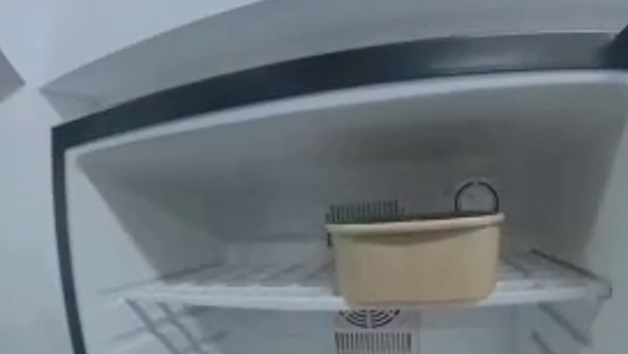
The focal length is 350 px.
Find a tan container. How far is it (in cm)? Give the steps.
Location: (416, 257)
Edges: (336, 267), (497, 256)
Apparent size = √((497 - 336)² + (267 - 256)²) = 161 px
Actual size ≈ 9.3 cm
Depth = focal length · actual size / apparent size = 350 · 9.3 / 161 = 20.2 cm
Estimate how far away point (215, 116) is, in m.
0.188
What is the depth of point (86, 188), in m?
0.233
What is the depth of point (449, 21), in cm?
54.4
